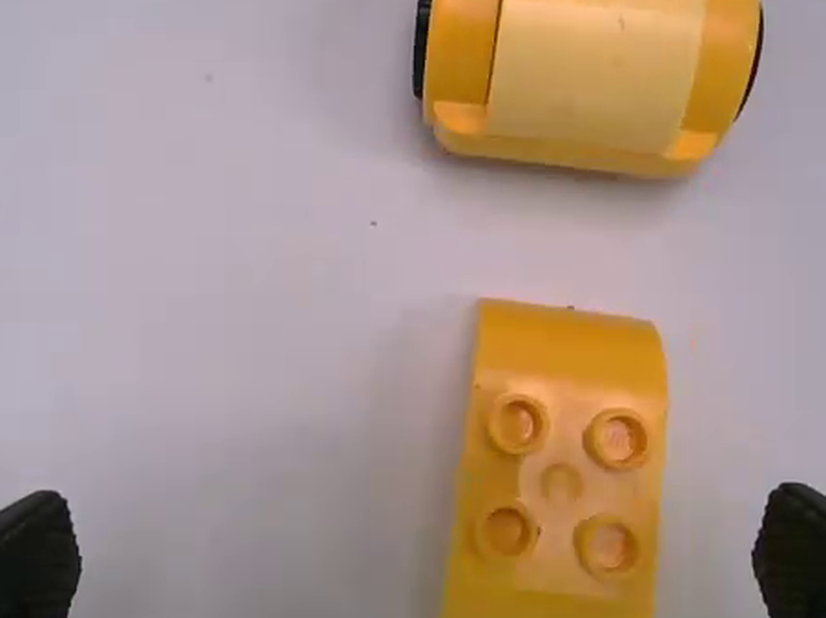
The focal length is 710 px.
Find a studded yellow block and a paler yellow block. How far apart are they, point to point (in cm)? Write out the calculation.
Studded yellow block: pixel (558, 478), depth ≈ 11.1 cm
Paler yellow block: pixel (591, 22), depth ≈ 11.2 cm
Offset in the image plane ≈ 7.2 cm
Depth offset = 11.2 − 11.1 = 0.1 cm
Straight-line distance = √(offset in the image plane² + depth offset²) = √(7.2² + 0.1²) = 7.2 cm
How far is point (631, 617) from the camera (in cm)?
10.7
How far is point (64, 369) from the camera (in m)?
0.14
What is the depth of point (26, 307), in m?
0.14
